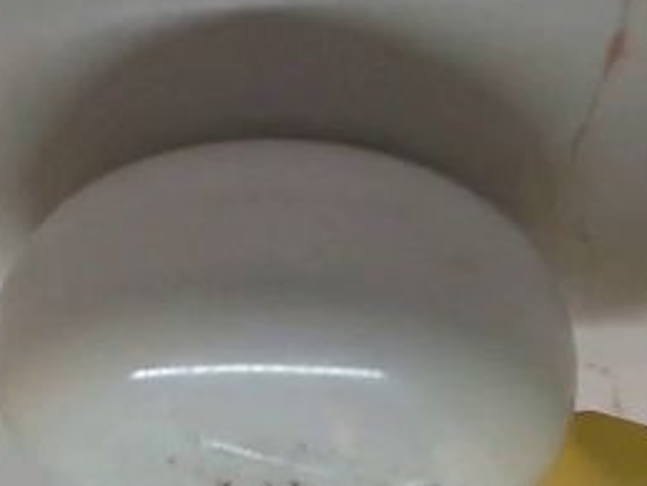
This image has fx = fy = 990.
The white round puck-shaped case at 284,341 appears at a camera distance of 0.070 m.
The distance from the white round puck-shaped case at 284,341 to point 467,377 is 0.014 m.
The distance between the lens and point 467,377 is 0.075 m.
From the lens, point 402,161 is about 0.078 m away.
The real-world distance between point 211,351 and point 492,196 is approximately 0.030 m.
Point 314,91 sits 0.076 m from the camera.
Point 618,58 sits 0.074 m from the camera.
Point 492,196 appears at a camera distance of 0.088 m.
